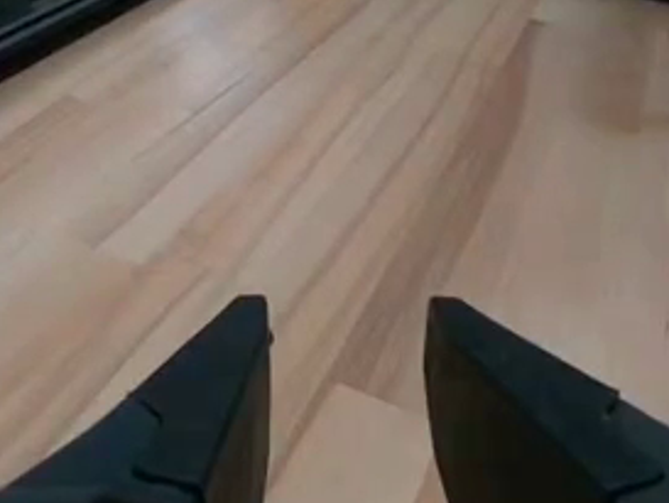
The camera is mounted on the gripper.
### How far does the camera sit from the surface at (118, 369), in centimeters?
29.2 cm

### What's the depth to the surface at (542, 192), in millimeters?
425 mm

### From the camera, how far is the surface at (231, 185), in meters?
0.393 m

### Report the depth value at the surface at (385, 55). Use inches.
21.2 in

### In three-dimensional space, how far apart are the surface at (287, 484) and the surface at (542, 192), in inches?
9.1 in

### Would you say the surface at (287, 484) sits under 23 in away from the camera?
Yes

